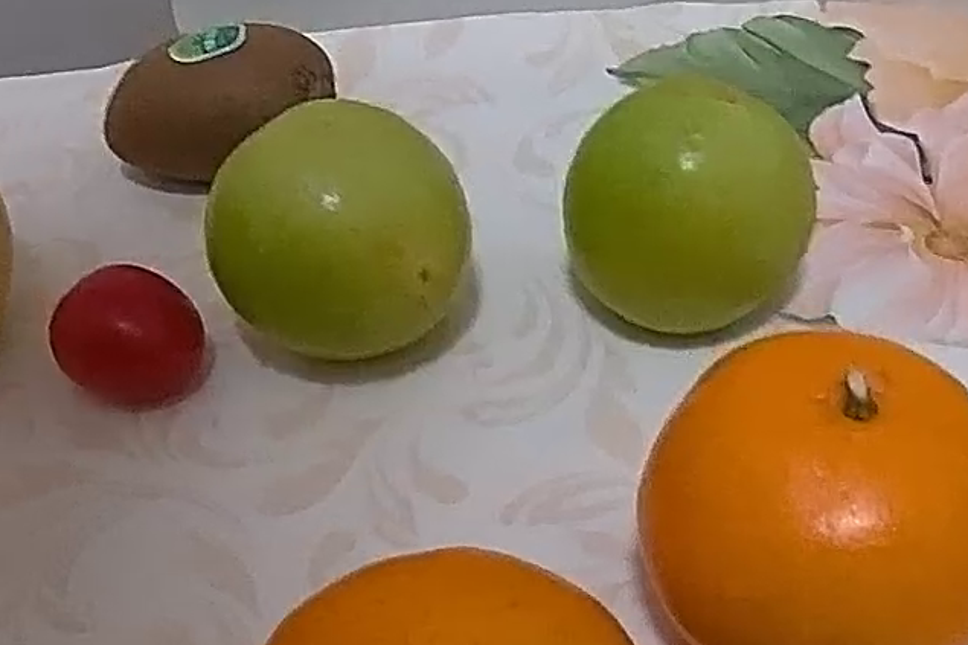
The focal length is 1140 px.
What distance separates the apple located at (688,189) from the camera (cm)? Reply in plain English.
In camera coordinates, the apple located at (688,189) has a depth of 21.0 centimeters.

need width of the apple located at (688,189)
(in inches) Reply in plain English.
In reality, the apple located at (688,189) is 2.0 inches wide.

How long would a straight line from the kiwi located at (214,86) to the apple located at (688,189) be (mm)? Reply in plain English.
Measured in 3D, the distance from the kiwi located at (214,86) to the apple located at (688,189) is 131 millimeters.

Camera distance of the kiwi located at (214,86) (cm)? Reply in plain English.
The range from the camera to the kiwi located at (214,86) is 27.3 centimeters.

